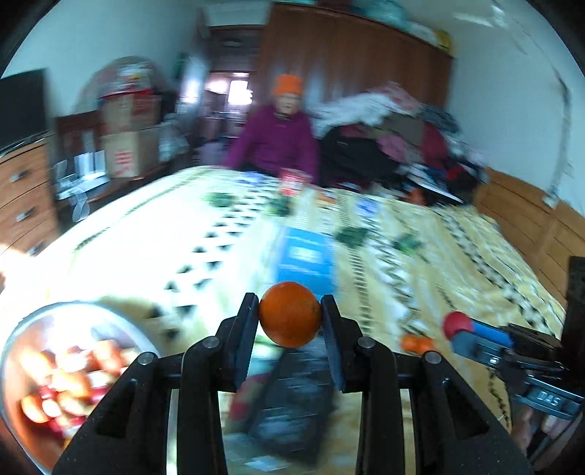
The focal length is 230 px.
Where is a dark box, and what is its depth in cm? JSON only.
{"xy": [292, 398], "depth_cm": 15.9}
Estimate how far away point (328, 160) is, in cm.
150.2
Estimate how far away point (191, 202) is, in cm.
74.7
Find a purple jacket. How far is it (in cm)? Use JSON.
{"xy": [279, 141], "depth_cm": 134.6}
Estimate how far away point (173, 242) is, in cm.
52.6
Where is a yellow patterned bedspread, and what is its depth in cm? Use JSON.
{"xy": [456, 263], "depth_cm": 77.9}
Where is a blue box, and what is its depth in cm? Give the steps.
Position in the image: (305, 255)
Edge pixels: (276, 256), (334, 270)
Size in the image = sqrt((334 - 276)^2 + (270 - 256)^2) = 60 px
Physical size ≈ 9.0 cm
Depth = focal length * physical size / size in the image = 230 * 9.0 / 60 = 34.5 cm
